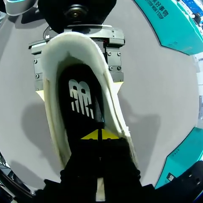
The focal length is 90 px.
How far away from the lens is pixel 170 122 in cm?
21.8

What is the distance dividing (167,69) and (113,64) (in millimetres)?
209

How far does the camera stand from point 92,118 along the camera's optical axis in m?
0.12

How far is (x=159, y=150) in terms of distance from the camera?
21.9 cm

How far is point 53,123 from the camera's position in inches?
2.98

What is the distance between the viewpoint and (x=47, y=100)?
2.73 inches

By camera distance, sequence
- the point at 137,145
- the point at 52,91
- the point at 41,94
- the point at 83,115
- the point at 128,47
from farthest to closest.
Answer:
1. the point at 137,145
2. the point at 128,47
3. the point at 83,115
4. the point at 41,94
5. the point at 52,91

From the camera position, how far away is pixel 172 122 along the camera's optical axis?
22.1cm

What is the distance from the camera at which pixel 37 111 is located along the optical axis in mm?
145

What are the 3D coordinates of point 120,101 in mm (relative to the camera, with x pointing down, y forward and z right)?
(0, 178, 38)

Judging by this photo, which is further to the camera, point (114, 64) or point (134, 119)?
point (134, 119)

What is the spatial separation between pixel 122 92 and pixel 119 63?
7.4 centimetres

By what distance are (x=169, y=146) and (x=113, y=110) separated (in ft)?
1.09

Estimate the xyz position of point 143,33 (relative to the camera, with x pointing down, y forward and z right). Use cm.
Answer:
(-19.2, 18.1, 12.1)

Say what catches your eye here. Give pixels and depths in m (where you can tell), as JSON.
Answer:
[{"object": "black insole", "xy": [81, 97], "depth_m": 0.122}, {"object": "white collar", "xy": [54, 114]}]

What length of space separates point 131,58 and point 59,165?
0.31 meters

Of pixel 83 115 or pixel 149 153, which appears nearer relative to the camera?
pixel 83 115

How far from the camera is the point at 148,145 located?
20.4cm
